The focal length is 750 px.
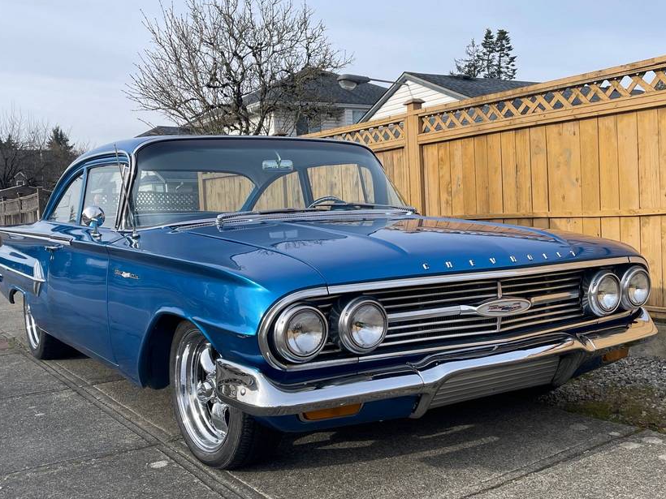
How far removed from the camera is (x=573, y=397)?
4.42m

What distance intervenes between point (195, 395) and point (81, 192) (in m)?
2.03

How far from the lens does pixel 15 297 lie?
626cm

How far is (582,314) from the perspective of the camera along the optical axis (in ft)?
11.7

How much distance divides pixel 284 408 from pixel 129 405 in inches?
84.7

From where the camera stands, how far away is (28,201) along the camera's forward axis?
18.0 metres

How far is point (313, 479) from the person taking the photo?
3251mm

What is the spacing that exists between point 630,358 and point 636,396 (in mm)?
1133

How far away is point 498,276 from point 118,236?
2032mm

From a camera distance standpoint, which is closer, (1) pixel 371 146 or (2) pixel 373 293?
(2) pixel 373 293

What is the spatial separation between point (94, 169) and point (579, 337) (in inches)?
122

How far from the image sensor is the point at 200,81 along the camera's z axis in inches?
687

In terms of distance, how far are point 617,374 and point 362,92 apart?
96.2 feet

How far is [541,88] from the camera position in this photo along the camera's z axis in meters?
6.05

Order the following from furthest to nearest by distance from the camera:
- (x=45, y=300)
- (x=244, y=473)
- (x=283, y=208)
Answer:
(x=45, y=300), (x=283, y=208), (x=244, y=473)

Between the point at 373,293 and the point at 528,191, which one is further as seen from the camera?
the point at 528,191

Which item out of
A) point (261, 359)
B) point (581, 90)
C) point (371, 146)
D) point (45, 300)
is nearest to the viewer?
point (261, 359)

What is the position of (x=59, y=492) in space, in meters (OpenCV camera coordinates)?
(-1.16, 1.04, 3.23)

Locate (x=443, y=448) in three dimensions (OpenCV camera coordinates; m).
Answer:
(0.52, 0.94, 3.54)

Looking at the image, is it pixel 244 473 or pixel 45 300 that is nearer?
pixel 244 473

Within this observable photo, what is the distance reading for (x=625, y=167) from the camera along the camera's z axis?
556 cm

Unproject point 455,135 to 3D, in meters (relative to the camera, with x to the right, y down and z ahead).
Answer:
(1.14, -1.06, 7.01)

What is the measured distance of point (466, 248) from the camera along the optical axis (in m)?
3.24
